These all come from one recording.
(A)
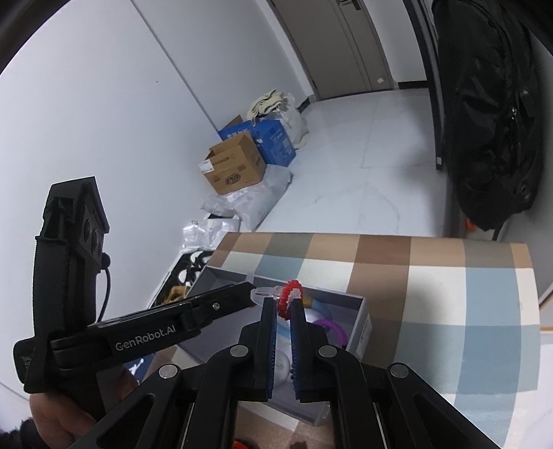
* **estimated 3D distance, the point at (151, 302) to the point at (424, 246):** 1094 mm.
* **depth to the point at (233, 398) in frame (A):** 54 mm.
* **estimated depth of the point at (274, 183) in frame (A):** 1140 mm.
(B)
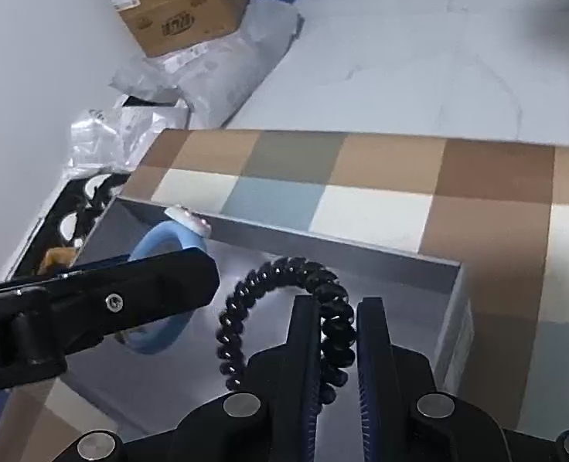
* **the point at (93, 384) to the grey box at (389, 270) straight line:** 166 mm.
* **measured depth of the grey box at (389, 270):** 173 mm.
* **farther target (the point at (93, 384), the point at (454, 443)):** The point at (93, 384).
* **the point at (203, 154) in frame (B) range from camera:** 333 mm.
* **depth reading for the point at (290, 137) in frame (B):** 310 mm.
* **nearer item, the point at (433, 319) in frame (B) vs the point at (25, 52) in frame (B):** The point at (433, 319) in frame (B).
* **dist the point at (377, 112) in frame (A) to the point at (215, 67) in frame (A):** 1181 mm.
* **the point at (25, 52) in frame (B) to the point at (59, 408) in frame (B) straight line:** 920 mm.
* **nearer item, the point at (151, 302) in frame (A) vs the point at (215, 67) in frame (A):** The point at (151, 302) in frame (A).
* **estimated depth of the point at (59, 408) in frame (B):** 257 mm.
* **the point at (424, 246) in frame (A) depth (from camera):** 215 mm.
